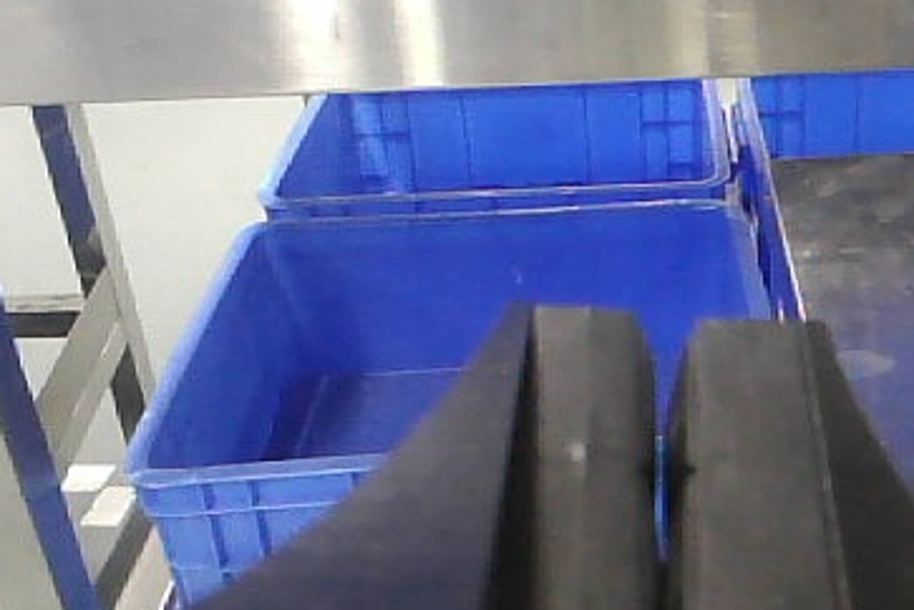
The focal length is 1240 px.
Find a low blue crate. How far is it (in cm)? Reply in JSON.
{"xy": [336, 328], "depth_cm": 108.5}
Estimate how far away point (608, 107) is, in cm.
134.1
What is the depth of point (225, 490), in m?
0.786
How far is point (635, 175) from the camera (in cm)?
137.1
